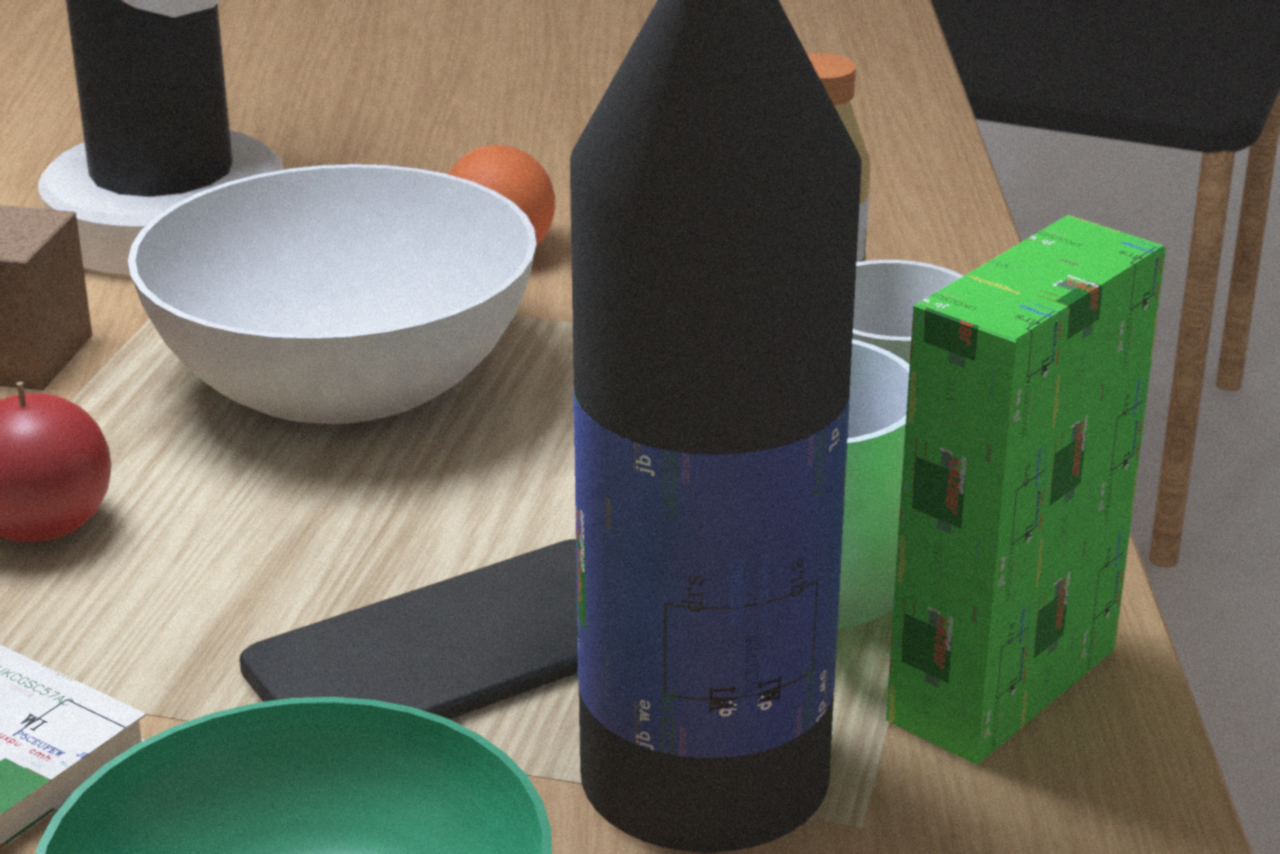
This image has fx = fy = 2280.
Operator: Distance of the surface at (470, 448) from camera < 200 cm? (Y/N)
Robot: Y
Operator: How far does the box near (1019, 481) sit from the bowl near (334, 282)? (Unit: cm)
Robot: 44.5 cm
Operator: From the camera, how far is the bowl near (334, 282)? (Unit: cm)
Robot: 109.5 cm
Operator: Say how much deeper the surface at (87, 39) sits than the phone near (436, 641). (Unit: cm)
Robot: 25.8 cm
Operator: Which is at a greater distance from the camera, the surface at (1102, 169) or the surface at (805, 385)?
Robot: The surface at (1102, 169)
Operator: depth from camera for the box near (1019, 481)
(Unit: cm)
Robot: 75.4 cm
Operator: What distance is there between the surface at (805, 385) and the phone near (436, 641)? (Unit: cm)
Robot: 23.2 cm
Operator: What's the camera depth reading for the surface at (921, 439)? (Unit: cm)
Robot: 76.2 cm
